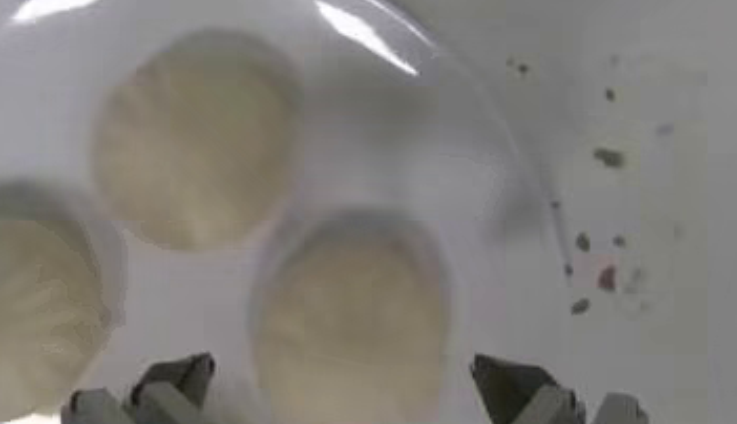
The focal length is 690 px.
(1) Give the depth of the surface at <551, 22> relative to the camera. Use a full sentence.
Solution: Looking through the camera, the surface at <551, 22> is about 32.2 cm away.
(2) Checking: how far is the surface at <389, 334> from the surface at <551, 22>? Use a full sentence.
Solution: The real-world distance between the surface at <389, 334> and the surface at <551, 22> is approximately 16.1 cm.
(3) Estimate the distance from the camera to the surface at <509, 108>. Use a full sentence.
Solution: In this image, the depth of the surface at <509, 108> is roughly 31.7 cm.
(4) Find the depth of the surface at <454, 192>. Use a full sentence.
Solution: The surface at <454, 192> is at a depth of 29.9 cm.
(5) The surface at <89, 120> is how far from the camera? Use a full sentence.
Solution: The surface at <89, 120> sits 27.3 cm from the camera.
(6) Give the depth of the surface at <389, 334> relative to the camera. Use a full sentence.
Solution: Looking through the camera, the surface at <389, 334> is about 29.2 cm away.
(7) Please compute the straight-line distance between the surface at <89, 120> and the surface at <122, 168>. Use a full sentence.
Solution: In the real scene, the surface at <89, 120> and the surface at <122, 168> are separated by 2.4 cm, point to point.
